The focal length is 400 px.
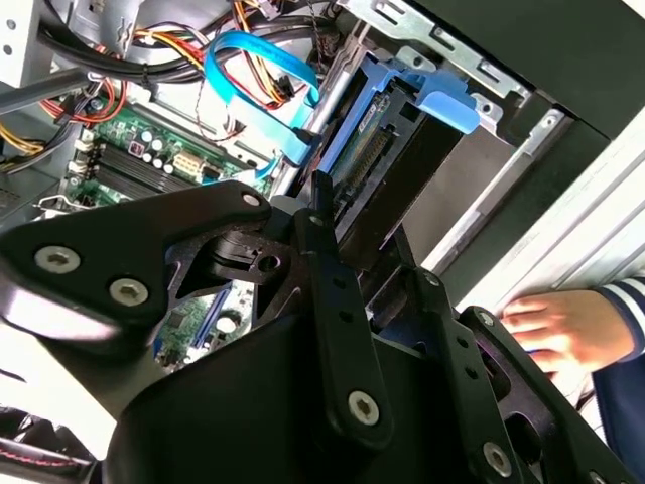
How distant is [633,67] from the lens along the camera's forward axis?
144 millimetres

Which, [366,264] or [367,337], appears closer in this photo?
[367,337]

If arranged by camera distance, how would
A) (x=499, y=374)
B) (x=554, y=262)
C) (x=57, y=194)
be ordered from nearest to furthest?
(x=499, y=374) < (x=57, y=194) < (x=554, y=262)

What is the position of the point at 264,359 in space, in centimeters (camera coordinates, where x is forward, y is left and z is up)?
(7.4, 1.0, -2.2)

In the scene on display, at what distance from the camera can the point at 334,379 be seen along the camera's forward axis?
0.067 m

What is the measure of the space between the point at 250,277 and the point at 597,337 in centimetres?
39.7

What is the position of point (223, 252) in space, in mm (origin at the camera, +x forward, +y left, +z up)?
(106, 26, -3)

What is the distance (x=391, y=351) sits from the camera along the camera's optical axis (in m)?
0.090

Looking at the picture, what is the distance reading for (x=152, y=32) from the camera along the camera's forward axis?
239 mm

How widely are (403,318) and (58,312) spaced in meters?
0.087

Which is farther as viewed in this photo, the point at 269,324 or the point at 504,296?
the point at 504,296

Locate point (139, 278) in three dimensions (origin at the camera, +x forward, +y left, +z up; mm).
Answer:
(70, 32, -7)

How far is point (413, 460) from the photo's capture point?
68 mm

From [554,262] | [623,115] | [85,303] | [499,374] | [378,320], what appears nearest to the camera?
[85,303]

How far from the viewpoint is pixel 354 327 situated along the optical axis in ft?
0.267

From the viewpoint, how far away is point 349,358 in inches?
2.87

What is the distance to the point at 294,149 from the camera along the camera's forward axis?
14.2 centimetres

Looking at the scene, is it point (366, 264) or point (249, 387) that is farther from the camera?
point (366, 264)

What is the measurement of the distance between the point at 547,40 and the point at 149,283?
6.02 inches

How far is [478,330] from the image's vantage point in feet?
0.380

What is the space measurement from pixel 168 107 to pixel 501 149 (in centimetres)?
24.9

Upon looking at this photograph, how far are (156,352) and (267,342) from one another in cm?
40.1

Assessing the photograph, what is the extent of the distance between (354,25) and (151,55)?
0.137 metres
